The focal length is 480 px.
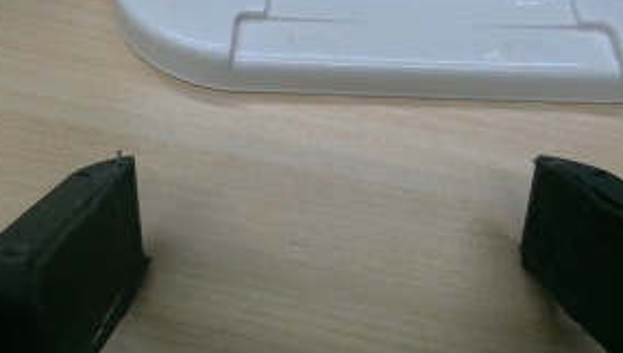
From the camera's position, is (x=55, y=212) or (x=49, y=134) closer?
(x=55, y=212)

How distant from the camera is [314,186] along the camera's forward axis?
0.359ft

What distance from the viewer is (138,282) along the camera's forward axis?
0.317ft

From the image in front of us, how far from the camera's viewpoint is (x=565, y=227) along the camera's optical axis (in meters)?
0.08

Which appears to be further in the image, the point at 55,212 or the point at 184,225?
the point at 184,225

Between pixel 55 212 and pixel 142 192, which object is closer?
pixel 55 212

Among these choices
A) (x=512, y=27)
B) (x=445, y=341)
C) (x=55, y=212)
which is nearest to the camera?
(x=55, y=212)

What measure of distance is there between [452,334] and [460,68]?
5.9cm

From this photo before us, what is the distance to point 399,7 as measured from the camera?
0.408 feet

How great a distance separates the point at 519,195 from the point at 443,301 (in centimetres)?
3.2

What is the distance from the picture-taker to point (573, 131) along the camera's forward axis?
0.12m

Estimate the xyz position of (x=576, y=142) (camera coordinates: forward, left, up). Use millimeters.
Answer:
(117, -64, 8)

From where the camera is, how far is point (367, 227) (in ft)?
0.35

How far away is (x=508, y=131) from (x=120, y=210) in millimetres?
91

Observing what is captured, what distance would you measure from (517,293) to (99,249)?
0.08 metres

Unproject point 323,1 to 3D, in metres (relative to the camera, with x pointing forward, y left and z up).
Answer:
(0.121, -0.003, 0.046)

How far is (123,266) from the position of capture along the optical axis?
0.08 metres

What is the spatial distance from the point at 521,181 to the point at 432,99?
2.9cm

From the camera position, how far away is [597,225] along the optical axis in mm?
73

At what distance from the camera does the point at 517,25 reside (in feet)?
0.40

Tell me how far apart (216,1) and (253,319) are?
7.7cm

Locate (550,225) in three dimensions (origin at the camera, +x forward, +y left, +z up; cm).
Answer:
(8.3, -4.1, -0.8)

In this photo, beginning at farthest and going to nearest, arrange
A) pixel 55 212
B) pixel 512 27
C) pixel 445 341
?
pixel 512 27
pixel 445 341
pixel 55 212
